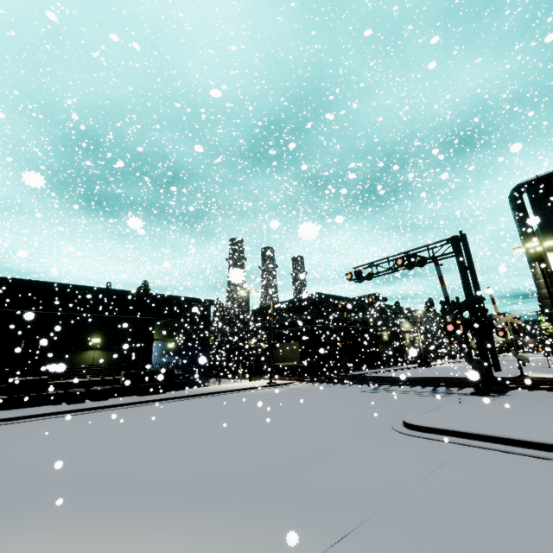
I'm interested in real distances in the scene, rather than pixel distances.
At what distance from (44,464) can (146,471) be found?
11.1 ft

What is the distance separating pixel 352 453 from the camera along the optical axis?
7.48 meters

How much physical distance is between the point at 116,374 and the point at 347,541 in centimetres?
2446

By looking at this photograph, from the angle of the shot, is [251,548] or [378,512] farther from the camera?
[378,512]

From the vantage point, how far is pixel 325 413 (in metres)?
12.8

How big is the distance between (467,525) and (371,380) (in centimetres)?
2106

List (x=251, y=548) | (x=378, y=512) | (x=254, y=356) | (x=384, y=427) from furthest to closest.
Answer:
(x=254, y=356), (x=384, y=427), (x=378, y=512), (x=251, y=548)

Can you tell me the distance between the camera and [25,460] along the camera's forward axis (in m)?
8.19

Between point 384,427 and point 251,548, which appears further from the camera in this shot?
point 384,427

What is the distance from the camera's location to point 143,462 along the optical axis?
24.6ft

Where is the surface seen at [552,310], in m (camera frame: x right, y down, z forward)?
(21.37, 2.64, 21.41)

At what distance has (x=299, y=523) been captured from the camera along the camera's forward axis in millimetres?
4418

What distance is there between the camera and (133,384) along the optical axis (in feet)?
70.5

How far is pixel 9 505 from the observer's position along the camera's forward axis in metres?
5.49

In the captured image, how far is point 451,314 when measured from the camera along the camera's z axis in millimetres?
15680

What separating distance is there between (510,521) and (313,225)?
224 inches

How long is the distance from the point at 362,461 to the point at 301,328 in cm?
3168

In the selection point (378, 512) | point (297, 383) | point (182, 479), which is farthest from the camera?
point (297, 383)

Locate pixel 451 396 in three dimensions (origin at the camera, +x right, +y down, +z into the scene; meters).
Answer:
(10.12, 6.93, 16.00)

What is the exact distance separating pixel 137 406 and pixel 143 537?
51.2 feet

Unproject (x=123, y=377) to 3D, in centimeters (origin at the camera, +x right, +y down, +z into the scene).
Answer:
(-1169, 771, 2119)

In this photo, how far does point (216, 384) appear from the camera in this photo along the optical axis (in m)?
30.2
